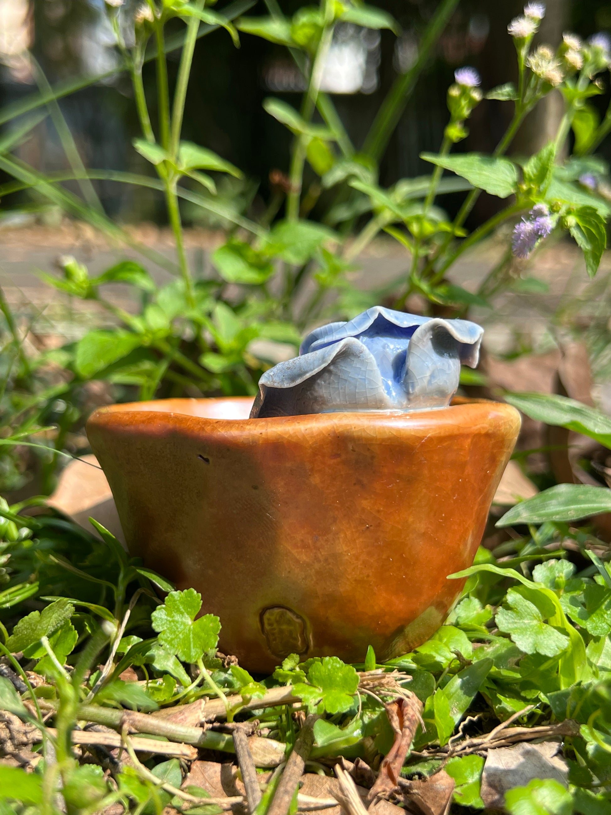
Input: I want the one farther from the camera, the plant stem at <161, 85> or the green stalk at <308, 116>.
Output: That would be the green stalk.
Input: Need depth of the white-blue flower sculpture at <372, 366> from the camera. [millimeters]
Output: Around 221 mm.
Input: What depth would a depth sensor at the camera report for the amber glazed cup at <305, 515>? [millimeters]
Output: It's about 215 mm away.
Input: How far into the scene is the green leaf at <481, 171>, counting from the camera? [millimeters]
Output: It's roughly 258 mm from the lens.
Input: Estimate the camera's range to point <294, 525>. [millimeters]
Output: 215 mm or so.
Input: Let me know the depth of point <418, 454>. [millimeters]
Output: About 213 mm.
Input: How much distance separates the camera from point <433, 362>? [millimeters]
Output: Point <433, 362> sits about 226 mm away.
